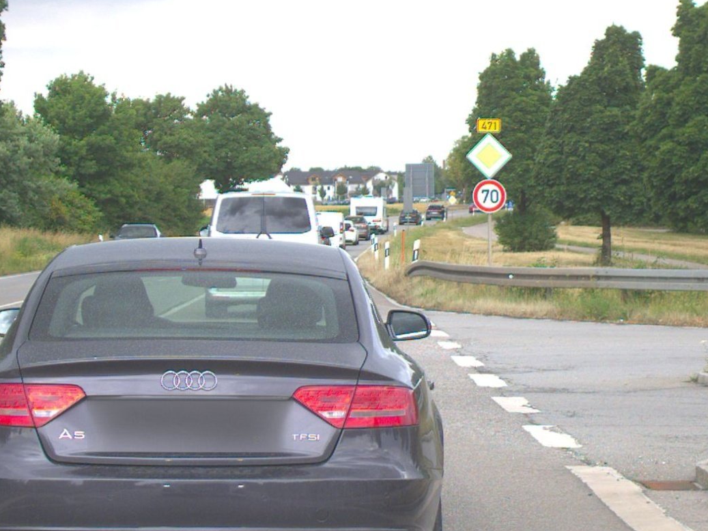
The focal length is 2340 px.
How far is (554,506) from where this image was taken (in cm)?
1220

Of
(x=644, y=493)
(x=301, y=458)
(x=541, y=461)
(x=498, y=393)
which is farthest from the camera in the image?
(x=498, y=393)

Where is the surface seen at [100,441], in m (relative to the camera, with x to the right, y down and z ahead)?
(-0.84, 0.58, 7.74)

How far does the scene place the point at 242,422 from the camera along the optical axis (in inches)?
305

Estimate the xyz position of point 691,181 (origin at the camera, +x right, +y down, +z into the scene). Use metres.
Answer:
(11.55, -2.87, 80.08)

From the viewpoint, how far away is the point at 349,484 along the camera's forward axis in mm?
7729

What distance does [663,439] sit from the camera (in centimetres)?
1617

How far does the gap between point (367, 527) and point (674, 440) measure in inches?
340

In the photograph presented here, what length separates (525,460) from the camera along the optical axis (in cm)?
1464

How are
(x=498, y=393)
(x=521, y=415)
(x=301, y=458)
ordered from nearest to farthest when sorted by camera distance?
(x=301, y=458) < (x=521, y=415) < (x=498, y=393)

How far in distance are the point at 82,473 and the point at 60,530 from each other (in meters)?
0.20

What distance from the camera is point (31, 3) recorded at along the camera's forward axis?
2715 inches

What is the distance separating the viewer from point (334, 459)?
7.75 metres

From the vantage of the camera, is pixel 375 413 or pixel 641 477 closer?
pixel 375 413

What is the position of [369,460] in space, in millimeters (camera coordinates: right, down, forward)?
(49, 644, 7788)

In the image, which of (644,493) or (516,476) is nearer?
(644,493)

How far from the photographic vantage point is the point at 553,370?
918 inches

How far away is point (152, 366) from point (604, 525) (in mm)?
4320

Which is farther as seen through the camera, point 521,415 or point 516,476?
point 521,415

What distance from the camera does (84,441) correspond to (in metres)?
7.76

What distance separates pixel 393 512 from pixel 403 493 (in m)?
0.13

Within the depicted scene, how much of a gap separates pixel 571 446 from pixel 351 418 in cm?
794

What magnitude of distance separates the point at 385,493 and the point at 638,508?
465 centimetres
